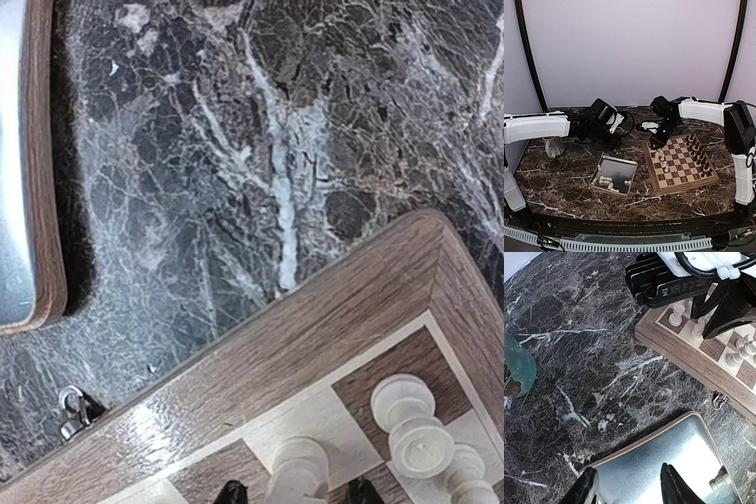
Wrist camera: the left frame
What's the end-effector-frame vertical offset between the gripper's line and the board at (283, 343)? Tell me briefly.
2.6 cm up relative to the gripper axis.
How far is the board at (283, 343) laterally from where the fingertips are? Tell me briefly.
From here, 0.4 cm left.
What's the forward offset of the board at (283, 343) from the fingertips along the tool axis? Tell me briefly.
Something like 3.2 cm.
